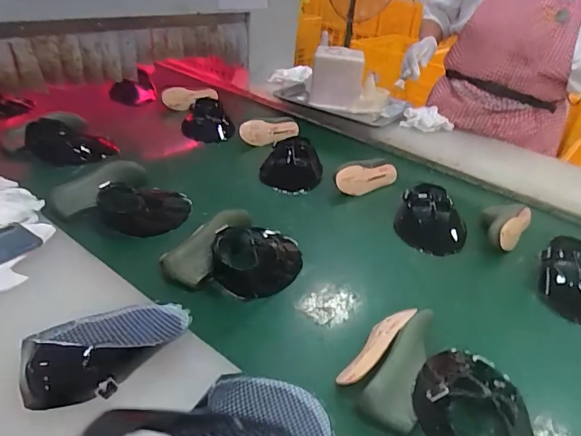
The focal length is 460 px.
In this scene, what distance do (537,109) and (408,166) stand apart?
0.386m

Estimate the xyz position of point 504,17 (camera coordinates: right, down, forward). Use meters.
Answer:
(0.554, -0.519, 1.154)

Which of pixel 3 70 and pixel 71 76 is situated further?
pixel 71 76

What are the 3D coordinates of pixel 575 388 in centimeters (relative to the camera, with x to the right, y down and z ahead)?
(40.3, 24.0, 62.2)

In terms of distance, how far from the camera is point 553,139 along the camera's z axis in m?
1.267

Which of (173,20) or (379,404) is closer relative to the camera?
(379,404)

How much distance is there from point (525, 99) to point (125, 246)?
3.550ft

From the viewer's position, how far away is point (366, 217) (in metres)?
0.988

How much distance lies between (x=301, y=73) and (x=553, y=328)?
4.027 ft

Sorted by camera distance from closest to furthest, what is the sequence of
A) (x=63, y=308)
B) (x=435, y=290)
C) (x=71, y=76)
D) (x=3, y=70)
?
(x=63, y=308)
(x=435, y=290)
(x=3, y=70)
(x=71, y=76)

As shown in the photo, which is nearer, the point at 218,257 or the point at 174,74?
the point at 218,257

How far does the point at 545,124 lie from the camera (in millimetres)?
1245

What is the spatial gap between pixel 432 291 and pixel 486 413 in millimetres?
262

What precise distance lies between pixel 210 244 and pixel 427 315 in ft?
1.142

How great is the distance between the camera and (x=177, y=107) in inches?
58.16

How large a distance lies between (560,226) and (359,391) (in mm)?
701

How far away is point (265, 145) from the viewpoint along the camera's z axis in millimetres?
1235

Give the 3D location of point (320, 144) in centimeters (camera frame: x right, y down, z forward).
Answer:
(9.8, -23.2, 144.2)

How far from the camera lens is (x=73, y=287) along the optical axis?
655 mm

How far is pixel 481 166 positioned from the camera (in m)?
1.177

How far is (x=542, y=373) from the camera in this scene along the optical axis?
648 millimetres

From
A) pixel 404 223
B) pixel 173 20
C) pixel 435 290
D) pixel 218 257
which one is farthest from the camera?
pixel 173 20

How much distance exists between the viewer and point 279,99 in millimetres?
1528
